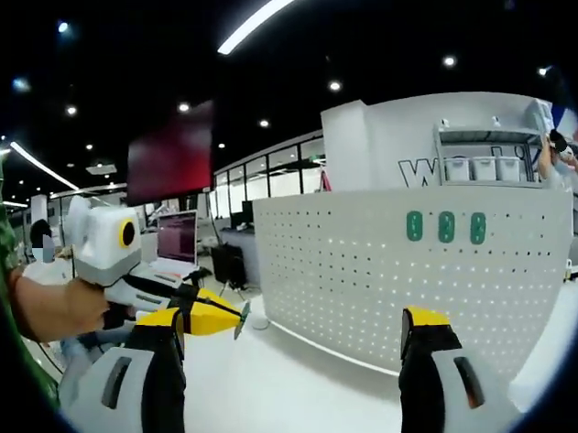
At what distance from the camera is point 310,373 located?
1.025 ft

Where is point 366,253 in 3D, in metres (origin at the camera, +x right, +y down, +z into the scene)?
(0.130, 0.061, 0.302)

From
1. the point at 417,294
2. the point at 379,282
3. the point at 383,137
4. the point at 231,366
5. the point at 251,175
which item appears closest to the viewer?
the point at 417,294

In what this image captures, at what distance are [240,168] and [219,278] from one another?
12.515 ft

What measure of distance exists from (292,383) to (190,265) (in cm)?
62.3

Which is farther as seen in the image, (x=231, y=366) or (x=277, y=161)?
(x=277, y=161)

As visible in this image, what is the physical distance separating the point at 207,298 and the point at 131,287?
78 millimetres

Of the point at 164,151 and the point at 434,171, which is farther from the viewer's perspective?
the point at 434,171

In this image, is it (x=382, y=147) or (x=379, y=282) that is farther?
(x=382, y=147)

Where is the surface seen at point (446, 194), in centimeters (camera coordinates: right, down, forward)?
(21.6, -3.2, 20.0)

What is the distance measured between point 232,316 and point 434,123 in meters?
2.23

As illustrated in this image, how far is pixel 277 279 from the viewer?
1.580 feet

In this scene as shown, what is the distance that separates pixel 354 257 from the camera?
1.050 ft

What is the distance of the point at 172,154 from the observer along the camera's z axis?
0.64 metres

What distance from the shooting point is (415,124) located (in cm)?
200.7

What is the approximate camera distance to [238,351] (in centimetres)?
39.4

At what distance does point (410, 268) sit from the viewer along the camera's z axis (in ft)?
0.81

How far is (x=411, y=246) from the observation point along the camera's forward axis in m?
0.24

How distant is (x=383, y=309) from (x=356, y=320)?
0.07 meters

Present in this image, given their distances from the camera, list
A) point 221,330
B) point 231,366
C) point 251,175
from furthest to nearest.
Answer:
point 251,175
point 231,366
point 221,330

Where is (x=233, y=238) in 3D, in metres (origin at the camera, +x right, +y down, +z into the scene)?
(-0.807, 0.315, 2.709)

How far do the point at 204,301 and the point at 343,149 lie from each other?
276.9cm

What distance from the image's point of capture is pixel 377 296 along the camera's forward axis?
0.29 m
